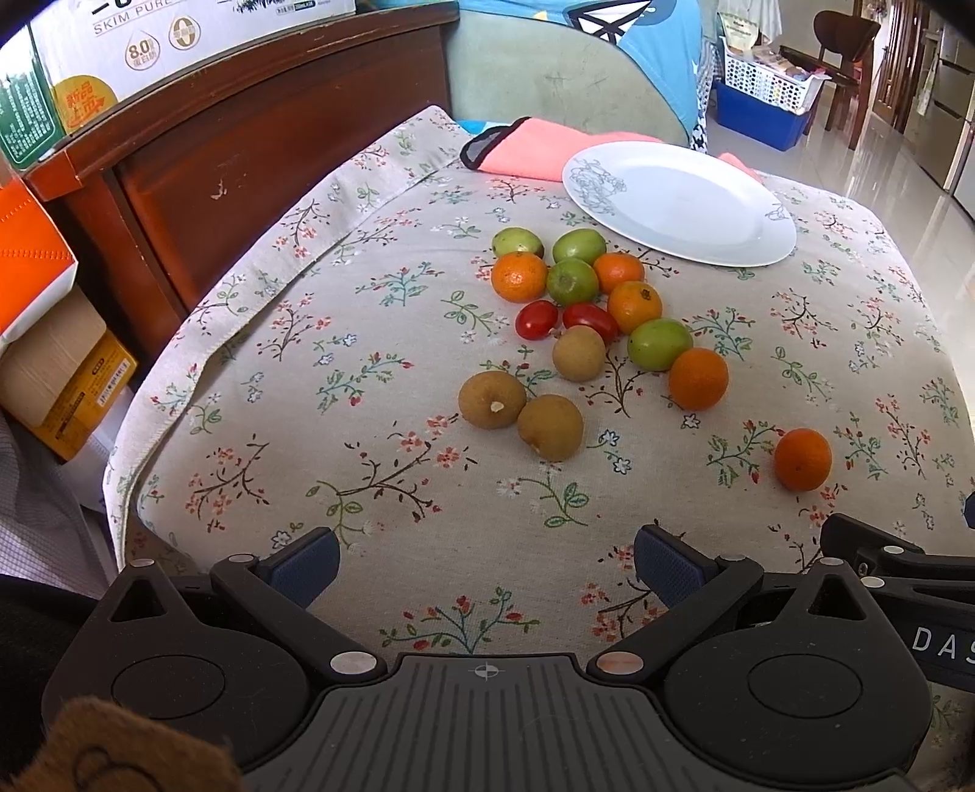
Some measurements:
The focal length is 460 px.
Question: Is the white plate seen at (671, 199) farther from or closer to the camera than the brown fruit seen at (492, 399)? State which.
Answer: farther

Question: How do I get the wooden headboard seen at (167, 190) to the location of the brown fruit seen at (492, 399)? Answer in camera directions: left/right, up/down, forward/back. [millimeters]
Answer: right by 217 mm, down by 145 mm and back by 20 mm

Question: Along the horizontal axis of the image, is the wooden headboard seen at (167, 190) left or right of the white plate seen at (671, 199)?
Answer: left

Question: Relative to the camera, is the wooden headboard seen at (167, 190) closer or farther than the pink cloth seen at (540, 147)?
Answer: closer

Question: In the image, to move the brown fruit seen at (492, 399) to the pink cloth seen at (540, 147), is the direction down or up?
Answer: up

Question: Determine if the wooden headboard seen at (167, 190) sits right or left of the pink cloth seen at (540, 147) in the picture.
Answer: left

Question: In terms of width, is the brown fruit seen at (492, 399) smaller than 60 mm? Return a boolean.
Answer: true

